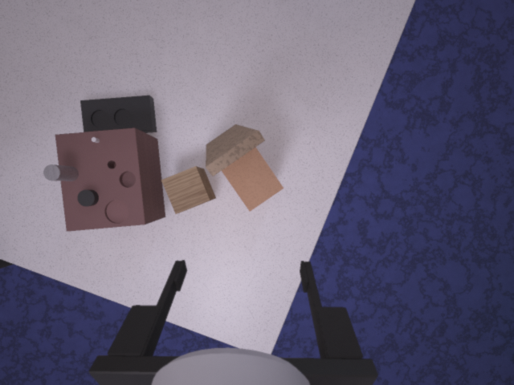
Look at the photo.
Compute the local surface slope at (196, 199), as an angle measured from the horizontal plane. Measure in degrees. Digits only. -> 0
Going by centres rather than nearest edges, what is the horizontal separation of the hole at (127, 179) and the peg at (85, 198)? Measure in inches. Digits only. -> 2.3
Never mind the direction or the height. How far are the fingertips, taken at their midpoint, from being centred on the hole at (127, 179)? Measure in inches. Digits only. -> 7.2
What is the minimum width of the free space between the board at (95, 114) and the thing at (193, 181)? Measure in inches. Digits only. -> 3.6
